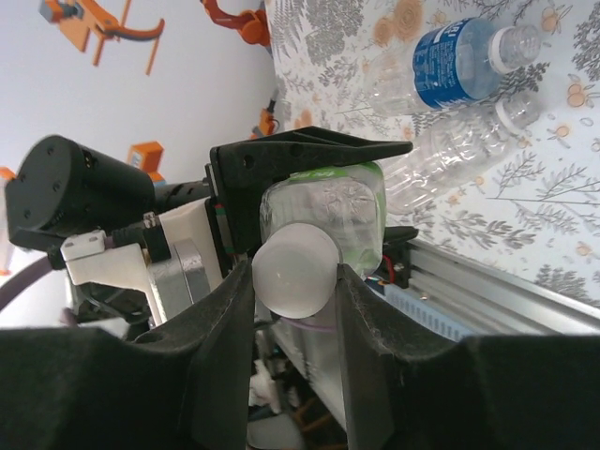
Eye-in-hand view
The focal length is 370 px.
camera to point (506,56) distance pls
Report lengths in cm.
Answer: 26.2
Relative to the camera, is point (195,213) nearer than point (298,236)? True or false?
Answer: false
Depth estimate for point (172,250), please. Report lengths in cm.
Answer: 16.3
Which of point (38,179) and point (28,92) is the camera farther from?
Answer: point (28,92)
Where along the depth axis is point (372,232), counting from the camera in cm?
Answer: 18.9
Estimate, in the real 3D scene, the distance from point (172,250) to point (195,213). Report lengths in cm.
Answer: 3.7
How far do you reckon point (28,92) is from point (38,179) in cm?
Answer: 52.3
